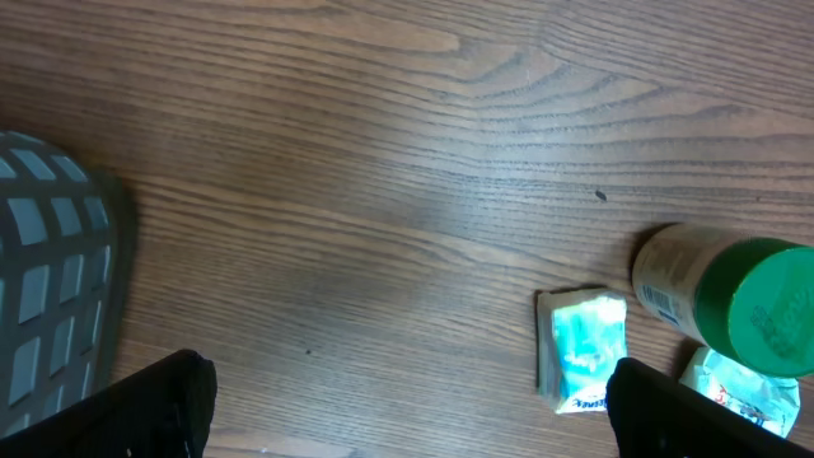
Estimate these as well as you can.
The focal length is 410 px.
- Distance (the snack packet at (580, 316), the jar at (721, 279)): 75 mm
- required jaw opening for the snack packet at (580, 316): 52 mm
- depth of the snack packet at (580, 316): 249 mm
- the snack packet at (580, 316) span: 74 mm
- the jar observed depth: 201 mm
